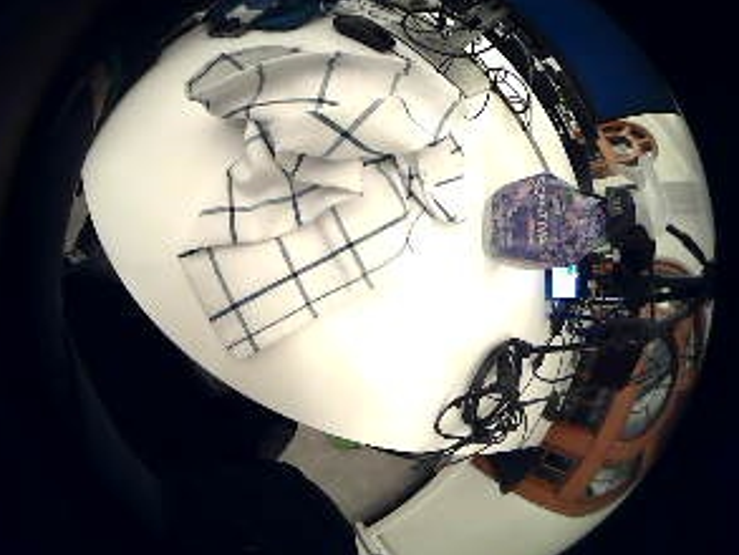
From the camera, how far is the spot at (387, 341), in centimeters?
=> 20.4cm
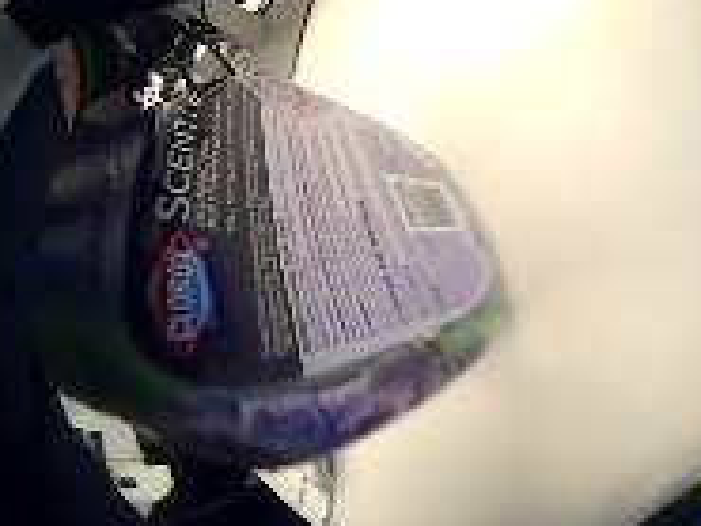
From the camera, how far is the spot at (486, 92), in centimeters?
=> 11.2cm
